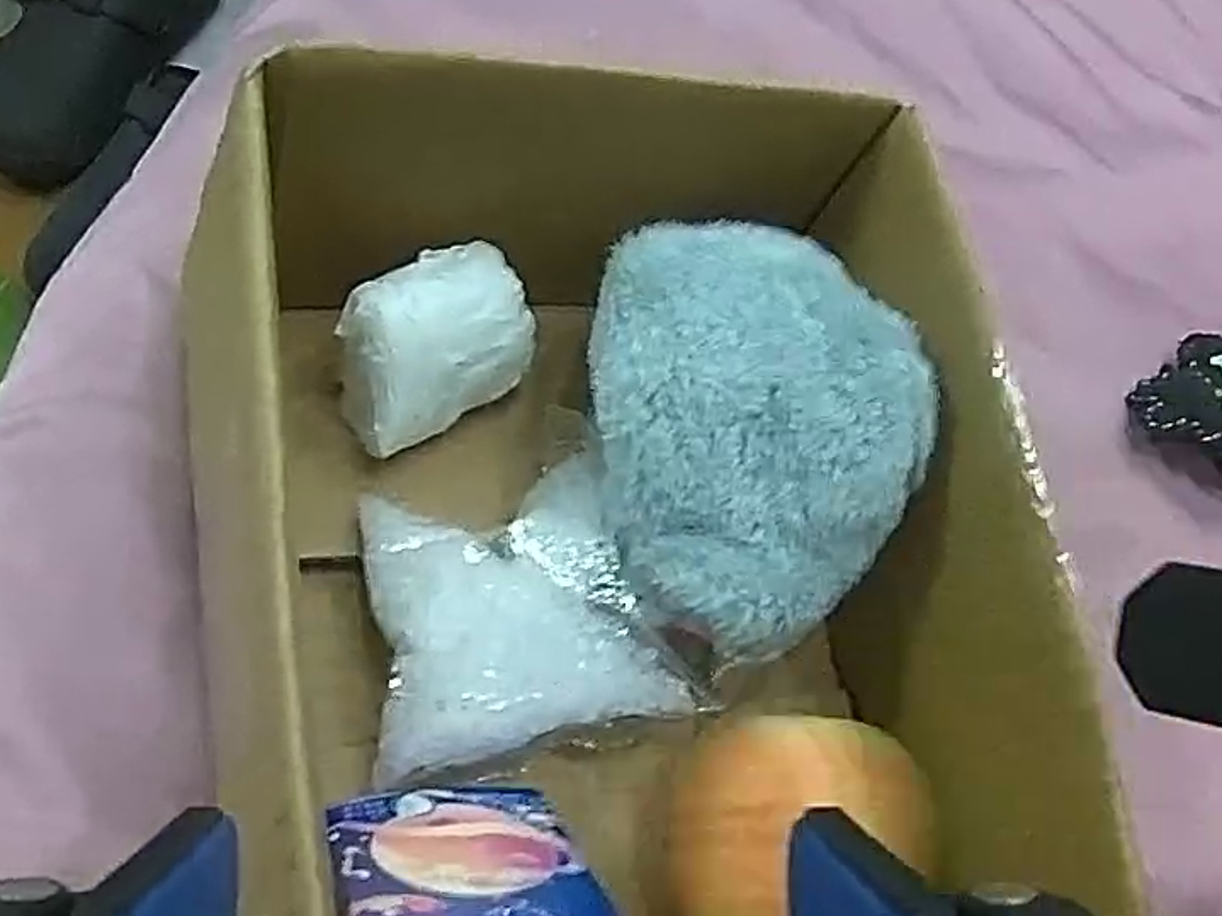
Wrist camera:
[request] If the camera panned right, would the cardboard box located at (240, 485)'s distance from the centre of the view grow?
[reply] Yes
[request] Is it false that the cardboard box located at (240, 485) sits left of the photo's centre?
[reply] No
